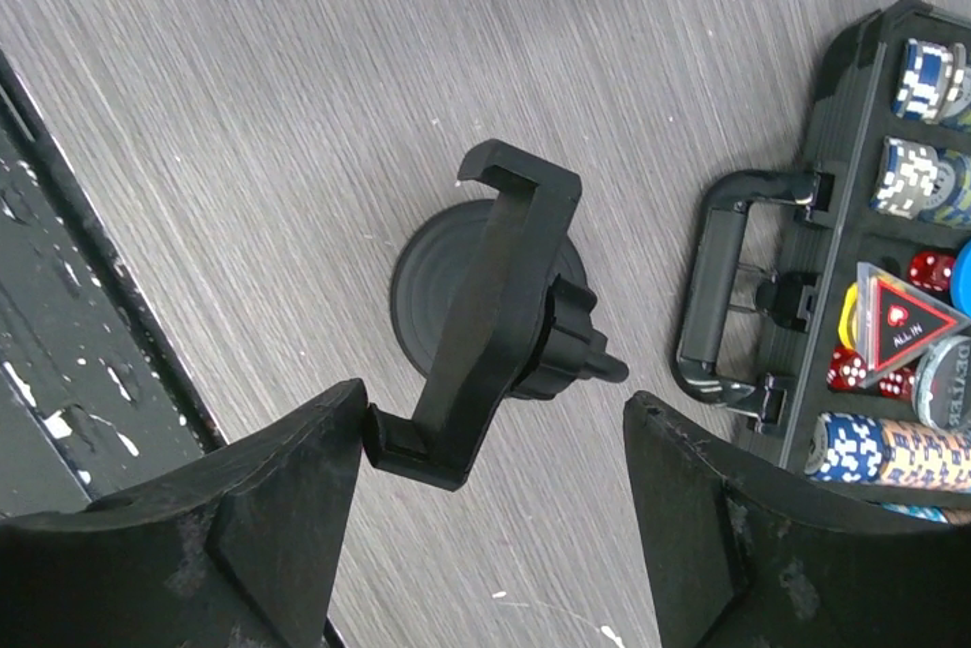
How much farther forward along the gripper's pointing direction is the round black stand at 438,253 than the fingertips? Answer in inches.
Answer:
5.9
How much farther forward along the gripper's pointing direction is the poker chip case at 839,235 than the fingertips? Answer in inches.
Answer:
6.4
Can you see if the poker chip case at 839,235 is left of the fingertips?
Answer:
no
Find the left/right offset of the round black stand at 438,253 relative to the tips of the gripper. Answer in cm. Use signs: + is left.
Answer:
3.2
